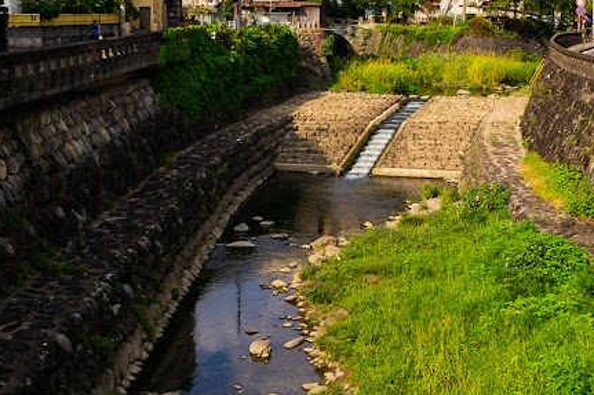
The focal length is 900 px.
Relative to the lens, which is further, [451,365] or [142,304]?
[142,304]

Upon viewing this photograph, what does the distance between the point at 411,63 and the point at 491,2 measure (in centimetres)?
1089

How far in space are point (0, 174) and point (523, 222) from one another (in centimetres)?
1264

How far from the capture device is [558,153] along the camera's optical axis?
3060 cm

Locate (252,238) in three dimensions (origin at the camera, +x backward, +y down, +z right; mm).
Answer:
(-29735, 1310, -1411)

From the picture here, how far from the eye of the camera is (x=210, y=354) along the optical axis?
20.1 metres

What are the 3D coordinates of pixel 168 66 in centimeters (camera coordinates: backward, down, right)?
(-3738, -543, -528)

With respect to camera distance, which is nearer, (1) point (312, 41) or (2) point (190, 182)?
(2) point (190, 182)

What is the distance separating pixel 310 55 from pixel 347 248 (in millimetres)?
39175

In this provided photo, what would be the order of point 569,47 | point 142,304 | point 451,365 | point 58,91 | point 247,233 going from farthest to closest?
1. point 569,47
2. point 247,233
3. point 58,91
4. point 142,304
5. point 451,365

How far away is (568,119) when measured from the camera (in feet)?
103

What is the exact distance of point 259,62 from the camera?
4972 centimetres

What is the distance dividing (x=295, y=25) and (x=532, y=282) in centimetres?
5688

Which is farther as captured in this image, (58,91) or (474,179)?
(474,179)

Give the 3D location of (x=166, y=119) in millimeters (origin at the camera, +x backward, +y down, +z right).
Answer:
(-35107, -3059, -5033)

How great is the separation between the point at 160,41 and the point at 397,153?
42.5 ft

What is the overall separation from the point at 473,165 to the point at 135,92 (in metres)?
13.6

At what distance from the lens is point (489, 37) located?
65.6 meters

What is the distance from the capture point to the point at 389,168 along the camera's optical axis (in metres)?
41.3

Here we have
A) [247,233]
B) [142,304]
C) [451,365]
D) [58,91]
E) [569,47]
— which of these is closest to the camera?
[451,365]

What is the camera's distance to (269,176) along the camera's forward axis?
40.0m

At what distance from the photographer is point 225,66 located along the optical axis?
1730 inches

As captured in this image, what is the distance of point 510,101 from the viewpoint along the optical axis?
176 feet
